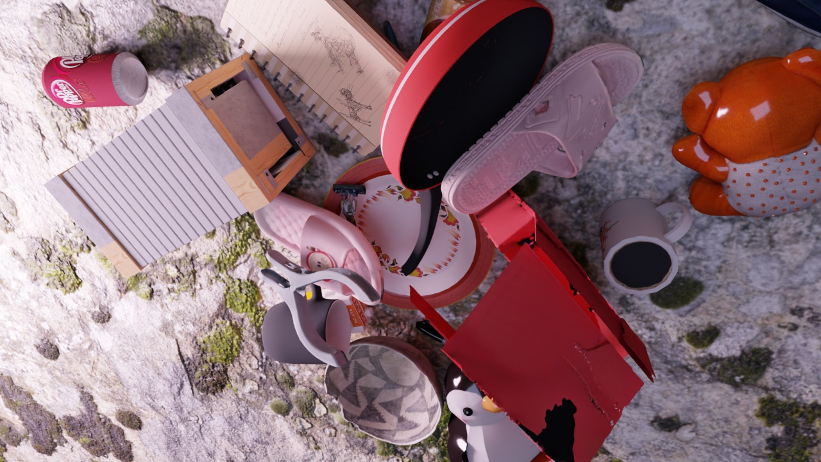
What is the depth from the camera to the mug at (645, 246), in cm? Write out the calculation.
Edge pixels: (643, 198), (643, 294)
Real size parallel to the image plane ≈ 10.6 cm
Size in the image = 294 - 198 = 96 px
Focal length ≈ 590 px
Distance from the camera = focal length · real size / size in the image = 590 · 10.6 / 96 = 65.1 cm
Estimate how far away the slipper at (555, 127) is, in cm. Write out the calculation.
Edge pixels: (462, 213), (633, 49)
Real size parallel to the image plane ≈ 23.5 cm
Size in the image = √((633 - 462)² + (213 - 49)²) = 237 px
Distance from the camera = focal length · real size / size in the image = 590 · 23.5 / 237 = 58.5 cm
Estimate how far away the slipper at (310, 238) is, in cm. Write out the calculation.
Edge pixels: (273, 199), (380, 296)
Real size parallel to the image plane ≈ 18.4 cm
Size in the image = √((380 - 273)² + (296 - 199)²) = 144 px
Distance from the camera = focal length · real size / size in the image = 590 · 18.4 / 144 = 75.4 cm
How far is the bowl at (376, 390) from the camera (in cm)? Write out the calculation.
Edge pixels: (326, 390), (442, 390)
Real size parallel to the image plane ≈ 16.8 cm
Size in the image = 442 - 326 = 116 px
Distance from the camera = focal length · real size / size in the image = 590 · 16.8 / 116 = 85.4 cm
